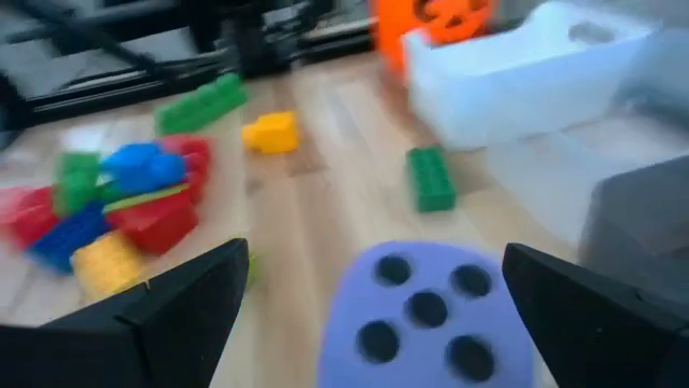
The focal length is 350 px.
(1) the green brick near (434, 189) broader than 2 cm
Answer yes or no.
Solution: yes
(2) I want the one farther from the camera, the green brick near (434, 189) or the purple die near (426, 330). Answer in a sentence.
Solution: It would be the green brick.
